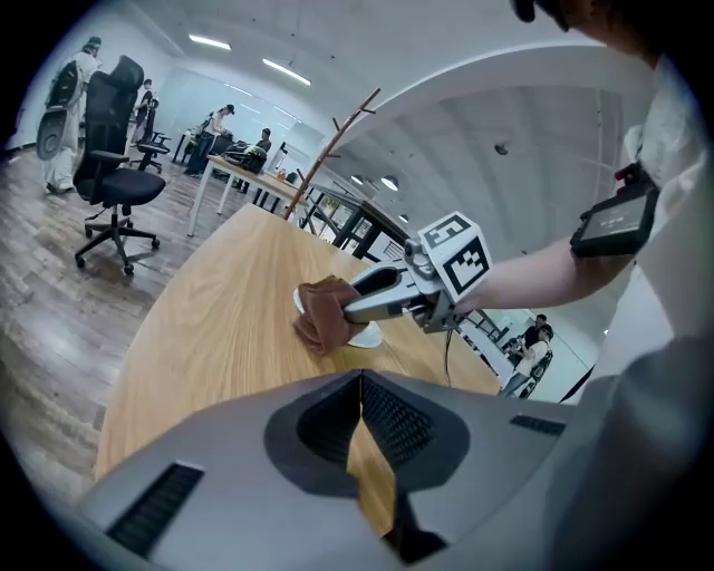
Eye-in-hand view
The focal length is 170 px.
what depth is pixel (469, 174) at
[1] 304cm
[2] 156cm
1
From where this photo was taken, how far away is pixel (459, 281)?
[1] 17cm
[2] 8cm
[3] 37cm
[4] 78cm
1
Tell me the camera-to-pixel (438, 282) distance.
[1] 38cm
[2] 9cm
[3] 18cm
3
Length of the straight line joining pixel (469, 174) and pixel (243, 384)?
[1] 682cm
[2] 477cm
2
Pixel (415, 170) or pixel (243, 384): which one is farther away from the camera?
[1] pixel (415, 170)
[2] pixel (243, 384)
1
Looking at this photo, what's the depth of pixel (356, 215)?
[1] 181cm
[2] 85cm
2
